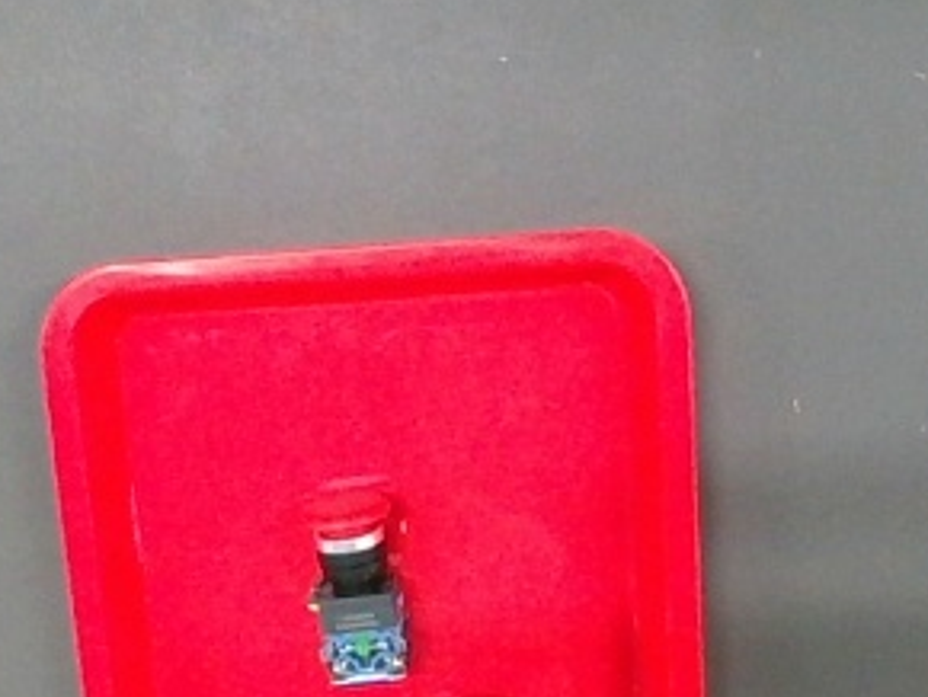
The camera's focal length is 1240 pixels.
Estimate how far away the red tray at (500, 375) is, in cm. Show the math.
True span ≈ 26.9 cm
Edges: (79, 642), (699, 603)
Apparent span = sqrt((699 - 79)^2 + (642 - 603)^2) = 621 px
Depth = focal length * true span / apparent span = 1240 * 26.9 / 621 = 53.7 cm
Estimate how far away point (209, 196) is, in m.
0.526
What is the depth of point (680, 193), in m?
0.513
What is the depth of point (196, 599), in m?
0.556
